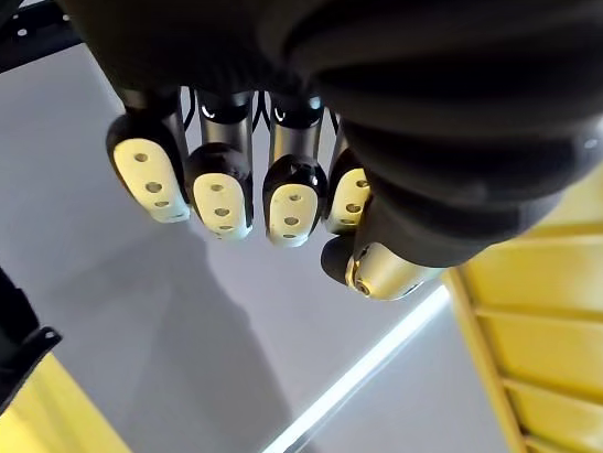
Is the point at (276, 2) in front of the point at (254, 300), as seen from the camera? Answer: yes
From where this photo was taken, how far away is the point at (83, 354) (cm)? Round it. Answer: 62 cm
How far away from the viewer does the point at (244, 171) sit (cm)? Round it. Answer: 10 cm
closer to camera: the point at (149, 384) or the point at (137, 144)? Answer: the point at (137, 144)
